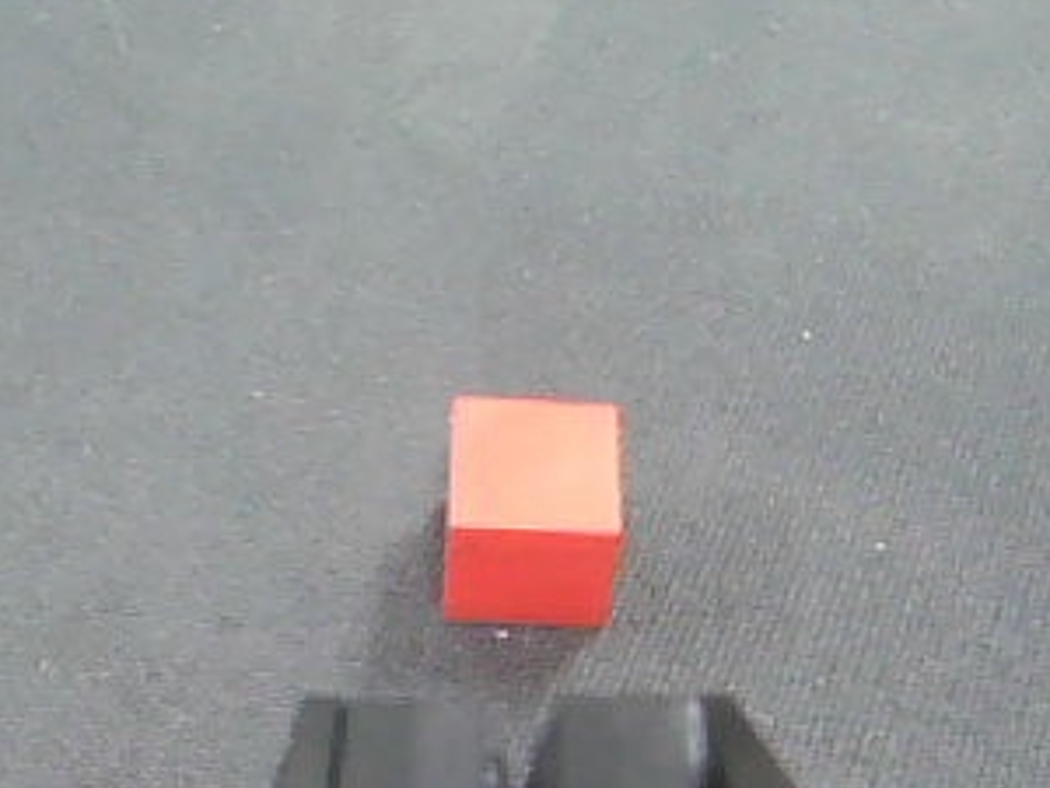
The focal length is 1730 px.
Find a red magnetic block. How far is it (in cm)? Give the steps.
Location: (533, 513)
Opposite edges: (531, 623), (540, 396)
Size in the image = sqrt((540 - 531)^2 + (623 - 396)^2) = 227 px
Real size: about 4.8 cm
Distance from the camera = focal length * real size / size in the image = 1730 * 4.8 / 227 = 36.6 cm
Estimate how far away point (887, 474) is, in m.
0.40
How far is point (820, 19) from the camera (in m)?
0.52
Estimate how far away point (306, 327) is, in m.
0.42
